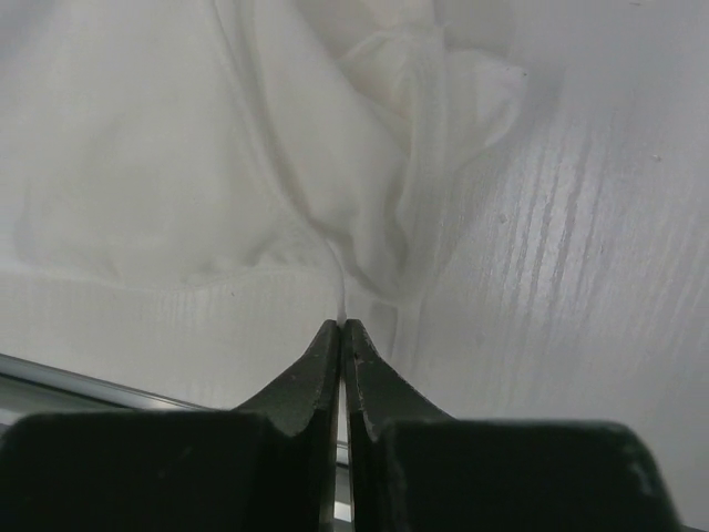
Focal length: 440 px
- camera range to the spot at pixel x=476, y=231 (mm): 152
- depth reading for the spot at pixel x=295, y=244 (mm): 161
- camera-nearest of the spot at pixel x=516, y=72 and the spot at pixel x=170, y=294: spot at pixel x=516, y=72
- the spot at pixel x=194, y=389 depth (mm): 192
